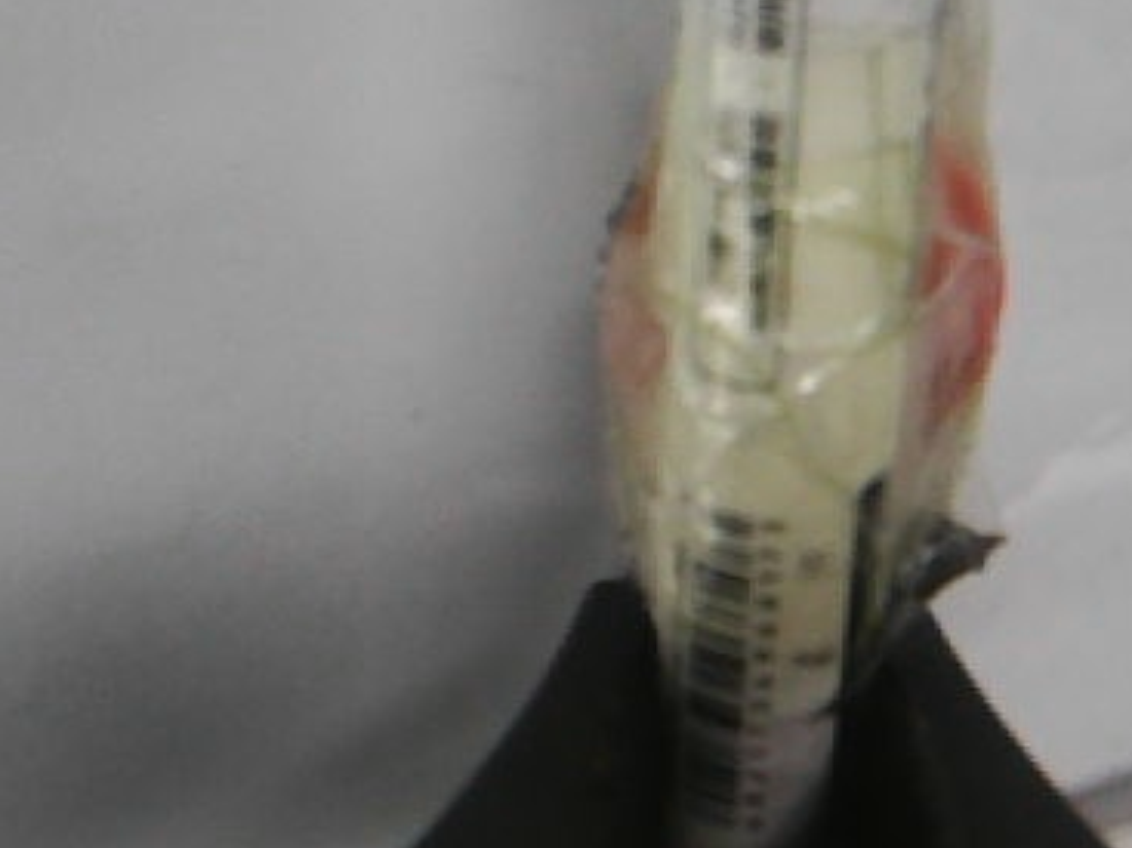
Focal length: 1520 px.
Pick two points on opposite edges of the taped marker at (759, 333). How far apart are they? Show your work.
Real size: about 2.7 cm
Edges: (603, 333), (997, 333)
Size in pixels = 997 - 603 = 394 px
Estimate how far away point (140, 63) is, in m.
0.12
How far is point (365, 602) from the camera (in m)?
0.15
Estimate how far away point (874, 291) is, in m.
0.09
